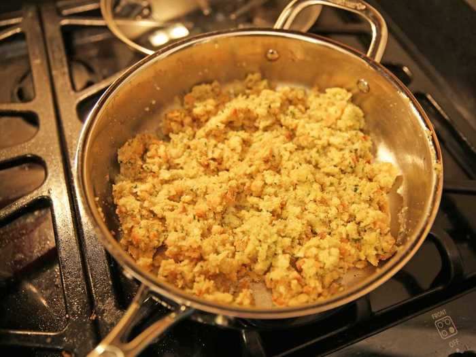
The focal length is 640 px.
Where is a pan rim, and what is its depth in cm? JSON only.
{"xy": [232, 309], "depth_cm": 43.1}
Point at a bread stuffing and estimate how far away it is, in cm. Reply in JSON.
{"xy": [256, 194], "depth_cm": 53.7}
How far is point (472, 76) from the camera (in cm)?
61.0
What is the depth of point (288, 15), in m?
0.564
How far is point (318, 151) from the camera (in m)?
0.562
